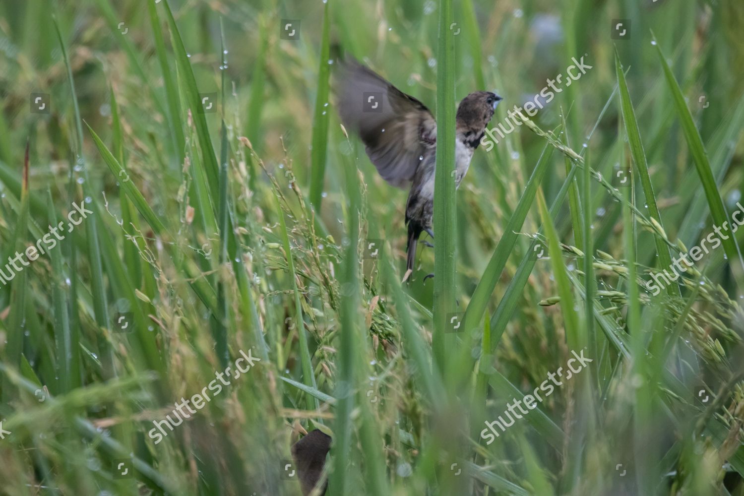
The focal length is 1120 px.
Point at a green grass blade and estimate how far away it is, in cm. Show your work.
Pixel: (641, 162)
Edges: (614, 55), (677, 293)
Span in the image = √((677 − 614)² + (293 − 55)²) = 246 px
Real span ≈ 12.5 cm
Depth = focal length × real span ÷ span in the image = 1120 × 12.5 ÷ 246 = 56.9 cm
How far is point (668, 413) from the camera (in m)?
0.540
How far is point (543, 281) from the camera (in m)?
0.677
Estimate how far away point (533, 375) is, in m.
0.629
